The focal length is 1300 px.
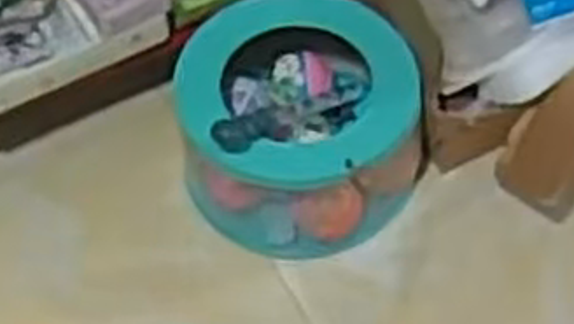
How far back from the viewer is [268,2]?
60.84 inches

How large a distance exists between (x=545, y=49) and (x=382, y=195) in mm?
269

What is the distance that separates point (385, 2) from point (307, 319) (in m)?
0.406

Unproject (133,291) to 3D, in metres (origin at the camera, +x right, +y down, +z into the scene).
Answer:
(-0.179, 0.151, 1.526)

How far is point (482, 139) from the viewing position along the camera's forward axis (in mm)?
1597

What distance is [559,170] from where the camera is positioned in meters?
1.564

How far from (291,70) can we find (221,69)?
4.33 inches

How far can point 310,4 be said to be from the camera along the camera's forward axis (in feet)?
5.116

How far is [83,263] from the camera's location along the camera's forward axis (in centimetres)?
155.0

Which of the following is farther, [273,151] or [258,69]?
[258,69]

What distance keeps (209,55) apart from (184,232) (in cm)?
21.2

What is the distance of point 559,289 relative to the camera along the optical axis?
156.5cm

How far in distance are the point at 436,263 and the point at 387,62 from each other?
249 millimetres

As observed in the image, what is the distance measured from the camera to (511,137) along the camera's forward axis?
61.12 inches

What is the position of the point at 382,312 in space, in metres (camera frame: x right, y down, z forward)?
(0.112, 0.176, 1.529)

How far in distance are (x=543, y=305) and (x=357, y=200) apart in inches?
9.96

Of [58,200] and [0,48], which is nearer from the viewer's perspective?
[0,48]

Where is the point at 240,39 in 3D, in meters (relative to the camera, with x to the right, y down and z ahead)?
(-0.055, -0.146, 1.536)

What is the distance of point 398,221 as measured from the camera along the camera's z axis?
157.2 centimetres

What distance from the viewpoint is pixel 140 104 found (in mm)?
1700
